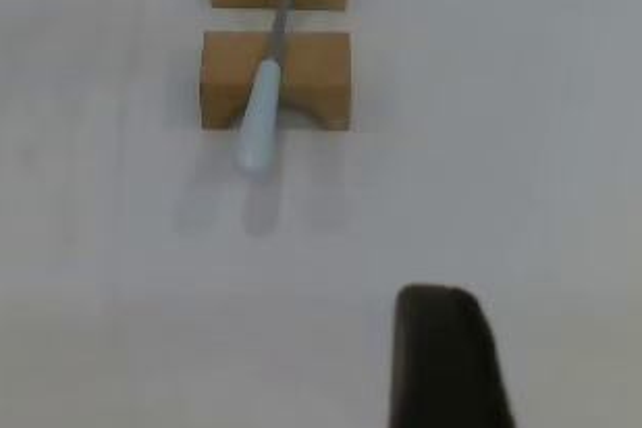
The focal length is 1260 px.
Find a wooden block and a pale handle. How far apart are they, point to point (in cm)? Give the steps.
Wooden block: pixel (318, 77), depth ~ 49.8 cm
Pale handle: pixel (258, 121), depth ~ 47.3 cm
Gap across the image ~ 2.9 cm
Depth gap = 49.8 - 47.3 = 2.5 cm
Total distance = sqrt(gap across the image**2 + depth gap**2) = sqrt(2.9**2 + 2.5**2) = 3.8 cm
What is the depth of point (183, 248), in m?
0.474
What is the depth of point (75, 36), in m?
0.561
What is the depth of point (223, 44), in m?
0.511
